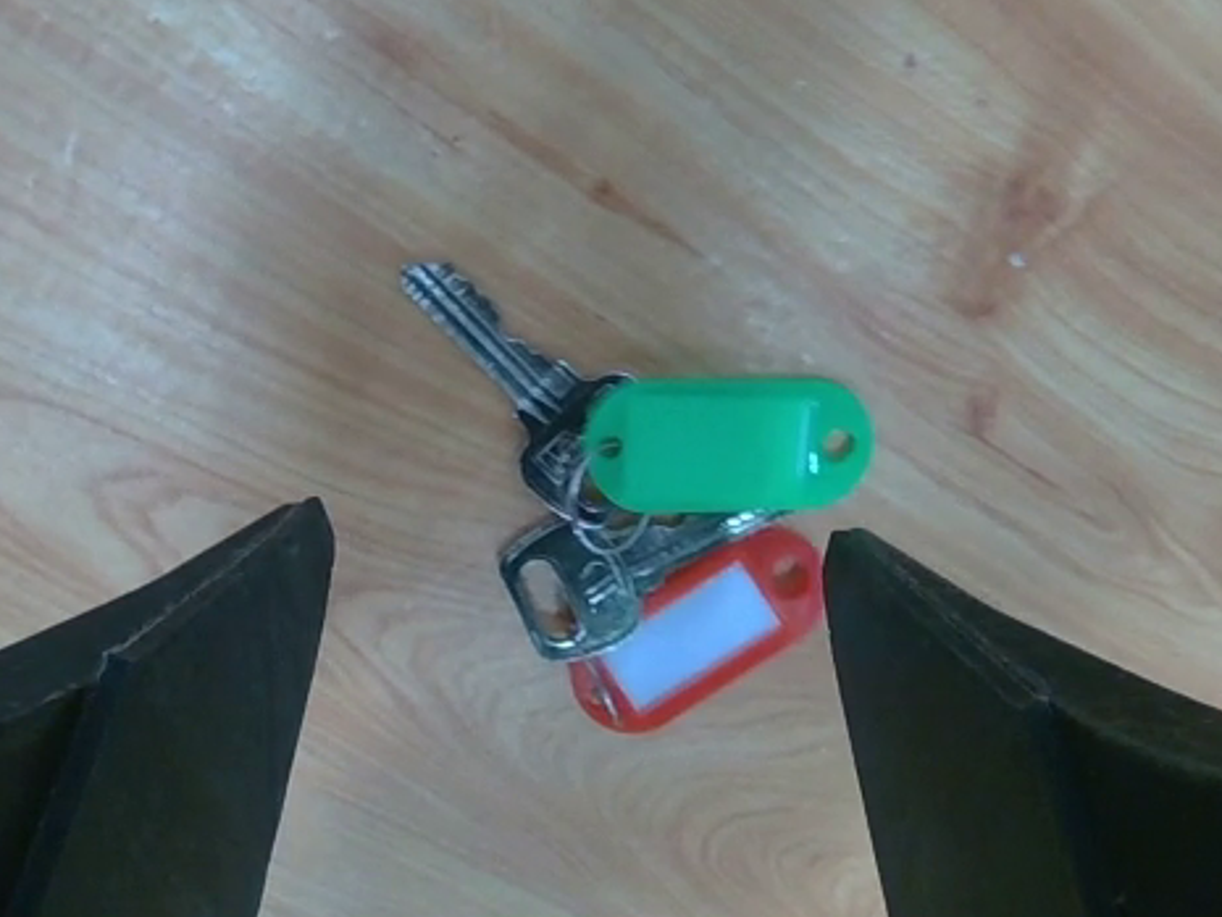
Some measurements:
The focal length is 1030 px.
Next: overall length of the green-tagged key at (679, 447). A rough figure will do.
Looks like 2 in.

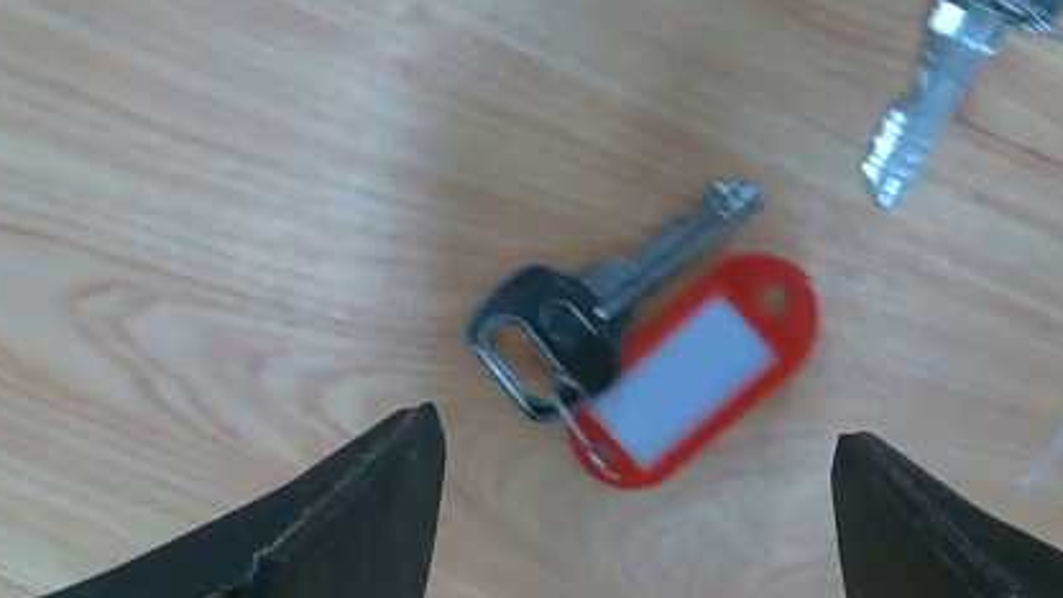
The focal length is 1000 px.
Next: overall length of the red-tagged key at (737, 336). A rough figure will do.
Looks like 2 in.

